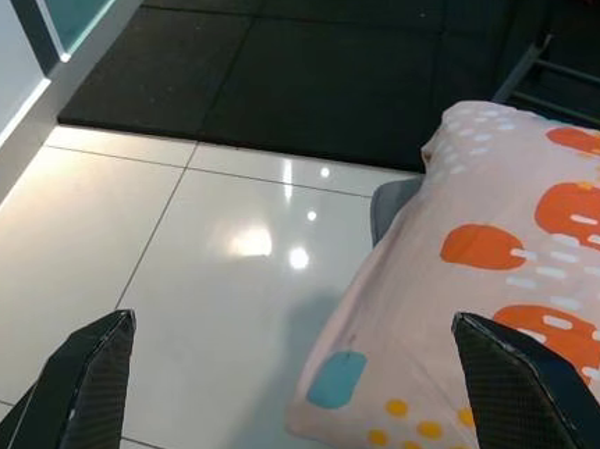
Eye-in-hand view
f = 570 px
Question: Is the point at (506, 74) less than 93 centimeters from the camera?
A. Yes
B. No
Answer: B. No

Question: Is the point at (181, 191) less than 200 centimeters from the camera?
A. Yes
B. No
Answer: A. Yes

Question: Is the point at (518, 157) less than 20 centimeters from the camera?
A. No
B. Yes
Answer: A. No

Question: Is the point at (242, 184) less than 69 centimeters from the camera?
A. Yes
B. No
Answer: B. No

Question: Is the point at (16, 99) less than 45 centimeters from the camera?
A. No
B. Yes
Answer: A. No

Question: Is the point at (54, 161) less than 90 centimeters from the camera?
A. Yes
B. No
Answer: B. No

